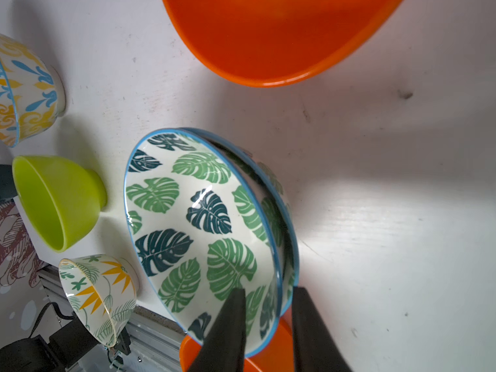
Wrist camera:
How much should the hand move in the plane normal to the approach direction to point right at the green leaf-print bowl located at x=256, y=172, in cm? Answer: 0.5 cm to the left and 4.6 cm up.
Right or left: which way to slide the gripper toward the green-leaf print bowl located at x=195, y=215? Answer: Left.
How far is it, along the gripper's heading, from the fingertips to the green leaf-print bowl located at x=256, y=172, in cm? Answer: Around 2.3 cm.
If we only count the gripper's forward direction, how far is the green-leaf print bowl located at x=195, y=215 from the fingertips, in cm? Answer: Around 7.4 cm.
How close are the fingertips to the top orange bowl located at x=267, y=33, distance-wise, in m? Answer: Around 0.116 m.
